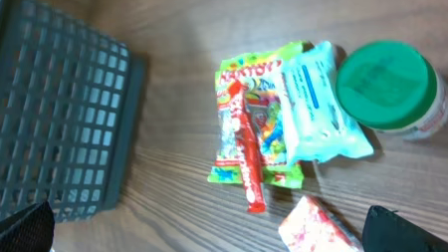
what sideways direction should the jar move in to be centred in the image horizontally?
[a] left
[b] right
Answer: [a] left
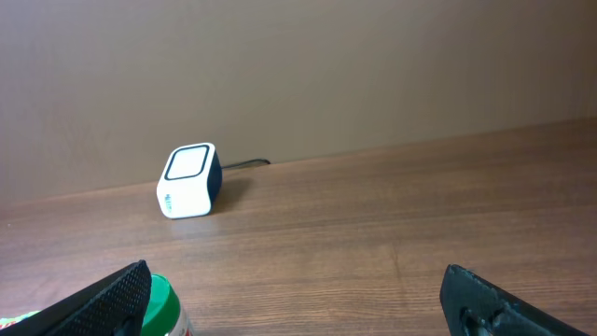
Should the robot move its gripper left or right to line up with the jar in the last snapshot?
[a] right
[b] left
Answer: [b] left
